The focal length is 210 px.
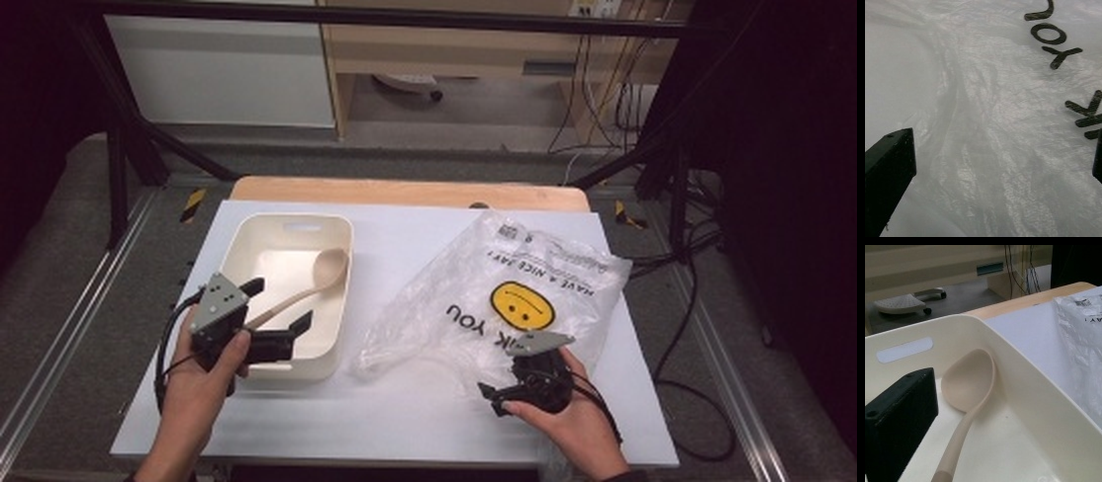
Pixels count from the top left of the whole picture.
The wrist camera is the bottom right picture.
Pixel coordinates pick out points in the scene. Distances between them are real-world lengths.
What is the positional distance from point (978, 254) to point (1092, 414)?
4.564ft

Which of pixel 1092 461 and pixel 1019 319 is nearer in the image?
pixel 1092 461

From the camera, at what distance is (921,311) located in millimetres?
1843

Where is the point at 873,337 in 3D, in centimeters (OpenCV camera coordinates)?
(-12.9, -3.1, 26.8)

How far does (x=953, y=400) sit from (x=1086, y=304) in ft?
1.206

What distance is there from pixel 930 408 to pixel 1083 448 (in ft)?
0.450

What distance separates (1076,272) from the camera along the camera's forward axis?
1329 mm

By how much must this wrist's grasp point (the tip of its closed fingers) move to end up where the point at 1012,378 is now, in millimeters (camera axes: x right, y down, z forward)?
(11, 12, 141)

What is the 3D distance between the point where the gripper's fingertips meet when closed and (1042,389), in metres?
0.101

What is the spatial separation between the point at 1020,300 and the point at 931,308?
1.418m

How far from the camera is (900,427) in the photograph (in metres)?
0.072

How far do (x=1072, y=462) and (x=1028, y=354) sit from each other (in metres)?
0.213

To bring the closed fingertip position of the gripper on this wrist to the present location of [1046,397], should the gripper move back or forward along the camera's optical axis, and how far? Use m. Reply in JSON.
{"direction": "forward", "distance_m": 0.089}

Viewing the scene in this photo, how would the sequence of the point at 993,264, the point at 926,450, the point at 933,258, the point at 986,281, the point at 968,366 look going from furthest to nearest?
1. the point at 986,281
2. the point at 993,264
3. the point at 933,258
4. the point at 968,366
5. the point at 926,450

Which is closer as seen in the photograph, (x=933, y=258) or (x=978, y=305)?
(x=933, y=258)

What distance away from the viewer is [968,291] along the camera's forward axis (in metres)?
2.096

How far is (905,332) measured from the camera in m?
0.282

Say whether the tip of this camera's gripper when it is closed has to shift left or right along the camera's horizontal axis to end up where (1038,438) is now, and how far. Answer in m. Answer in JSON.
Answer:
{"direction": "right", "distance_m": 0.038}

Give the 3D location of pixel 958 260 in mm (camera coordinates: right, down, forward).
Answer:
(-157, -656, 1378)

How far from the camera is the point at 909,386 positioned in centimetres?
8.0

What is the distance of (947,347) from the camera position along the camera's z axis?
0.317m

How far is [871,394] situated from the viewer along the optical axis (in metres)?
0.304

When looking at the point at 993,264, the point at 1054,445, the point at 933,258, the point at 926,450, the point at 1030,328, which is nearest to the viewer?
the point at 1054,445

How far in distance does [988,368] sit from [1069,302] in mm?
328

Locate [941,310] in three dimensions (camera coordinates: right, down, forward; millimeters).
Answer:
(-341, -437, 1816)

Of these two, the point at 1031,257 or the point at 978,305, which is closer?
the point at 1031,257

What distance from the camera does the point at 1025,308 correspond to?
50.7 centimetres
